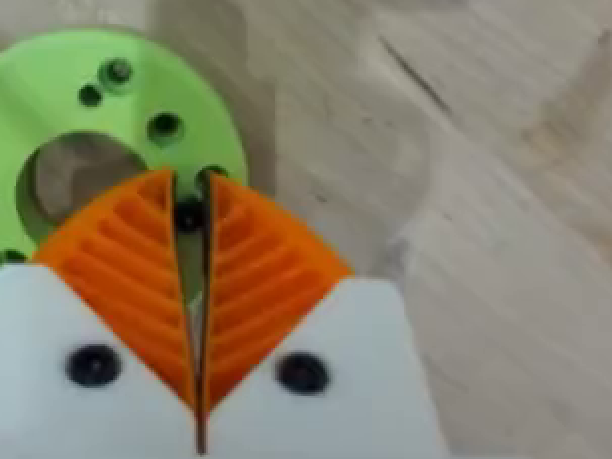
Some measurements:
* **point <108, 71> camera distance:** 195mm.
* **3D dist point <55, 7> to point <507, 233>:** 155mm.
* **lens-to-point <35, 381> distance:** 129mm.
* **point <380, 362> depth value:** 136mm.
